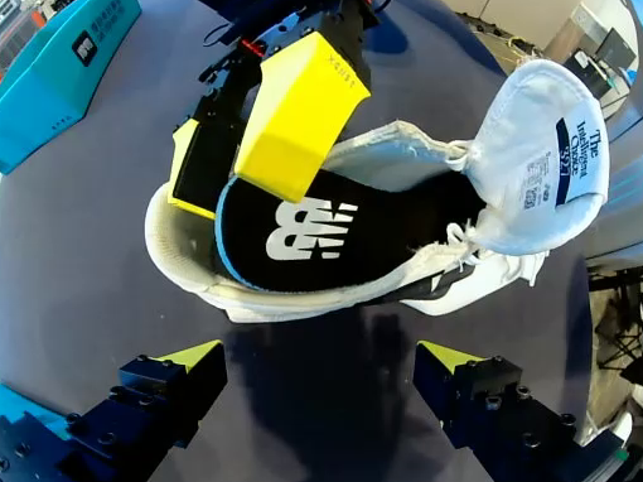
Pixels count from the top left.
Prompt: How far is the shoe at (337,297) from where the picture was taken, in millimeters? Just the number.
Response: 111

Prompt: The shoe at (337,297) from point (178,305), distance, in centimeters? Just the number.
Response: 15.1

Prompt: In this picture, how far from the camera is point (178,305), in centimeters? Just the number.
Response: 19.2

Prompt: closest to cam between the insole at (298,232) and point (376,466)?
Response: insole at (298,232)

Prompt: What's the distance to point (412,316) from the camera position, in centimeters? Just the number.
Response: 19.6

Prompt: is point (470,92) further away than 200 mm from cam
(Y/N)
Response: Y

